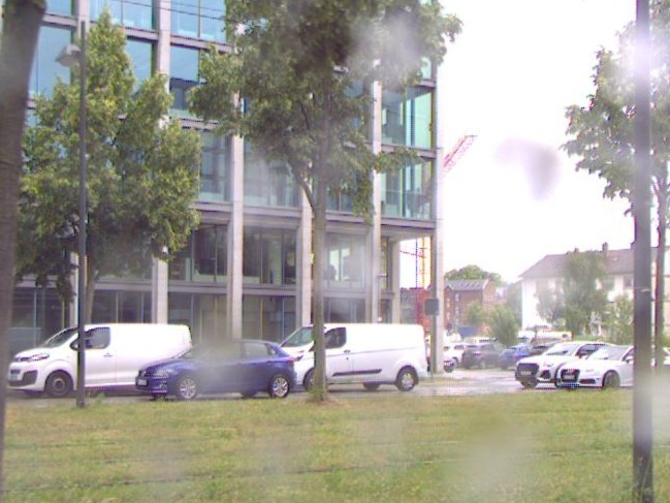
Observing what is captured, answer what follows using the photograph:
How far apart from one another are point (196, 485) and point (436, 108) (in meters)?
46.2

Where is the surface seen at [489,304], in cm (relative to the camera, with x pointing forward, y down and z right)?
(7526, 370, 1097)

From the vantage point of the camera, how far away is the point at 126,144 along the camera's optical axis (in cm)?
3122

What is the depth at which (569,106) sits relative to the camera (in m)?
25.7

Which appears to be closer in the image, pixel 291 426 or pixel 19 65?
pixel 19 65

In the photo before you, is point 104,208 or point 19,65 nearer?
point 19,65

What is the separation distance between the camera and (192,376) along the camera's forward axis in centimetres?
2371

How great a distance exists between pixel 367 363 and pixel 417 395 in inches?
372

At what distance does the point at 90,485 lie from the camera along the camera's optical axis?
797 centimetres

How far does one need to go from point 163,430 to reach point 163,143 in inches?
751

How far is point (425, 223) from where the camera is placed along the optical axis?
52627mm

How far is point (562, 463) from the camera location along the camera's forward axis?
10299 millimetres

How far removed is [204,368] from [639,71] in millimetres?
17399

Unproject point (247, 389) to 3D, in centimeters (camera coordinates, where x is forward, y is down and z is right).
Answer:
(1987, 263, -177)

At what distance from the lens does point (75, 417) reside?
47.8 ft

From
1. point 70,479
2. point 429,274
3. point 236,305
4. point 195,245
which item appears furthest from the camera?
point 429,274

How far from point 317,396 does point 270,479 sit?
416 inches

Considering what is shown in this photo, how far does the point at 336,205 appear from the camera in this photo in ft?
162

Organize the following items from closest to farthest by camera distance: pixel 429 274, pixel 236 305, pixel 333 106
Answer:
1. pixel 333 106
2. pixel 236 305
3. pixel 429 274

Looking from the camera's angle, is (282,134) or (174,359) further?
(174,359)

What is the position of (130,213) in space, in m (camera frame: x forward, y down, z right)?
(30.07, -1.11, -6.17)

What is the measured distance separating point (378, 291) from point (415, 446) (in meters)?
41.7

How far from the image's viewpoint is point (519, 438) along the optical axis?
40.1 feet
